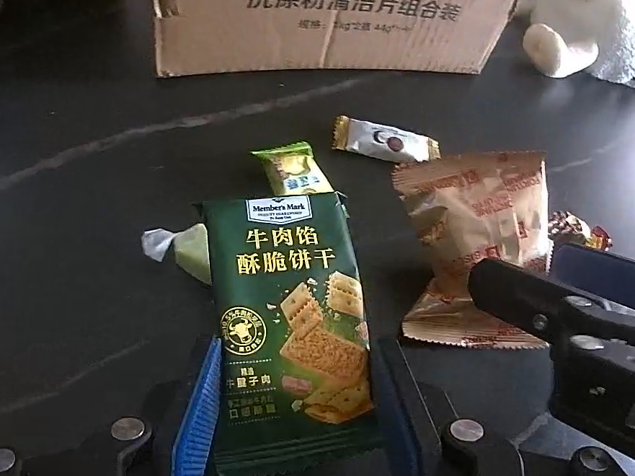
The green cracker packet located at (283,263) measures 0.042 meters across.
